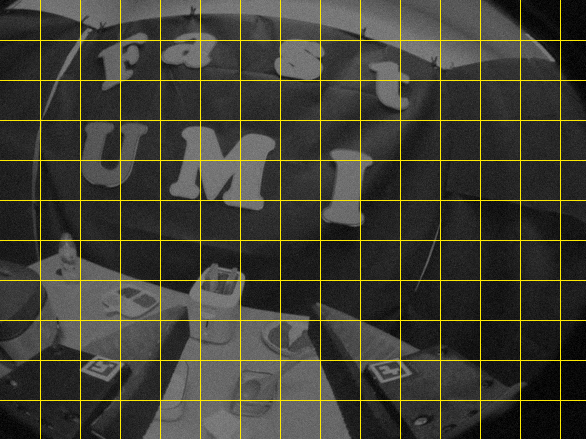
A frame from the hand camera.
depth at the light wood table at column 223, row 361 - 19.7 inches
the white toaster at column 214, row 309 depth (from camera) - 20.9 inches
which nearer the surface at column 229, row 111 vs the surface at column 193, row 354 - the surface at column 193, row 354
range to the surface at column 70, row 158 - 27.6 inches
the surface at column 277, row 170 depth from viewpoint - 35.2 inches
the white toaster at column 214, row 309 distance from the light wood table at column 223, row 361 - 6.5 inches
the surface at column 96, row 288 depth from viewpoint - 23.9 inches
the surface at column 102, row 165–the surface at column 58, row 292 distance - 23.8 inches
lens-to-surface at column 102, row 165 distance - 29.7 inches
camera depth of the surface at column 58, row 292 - 18.9 inches
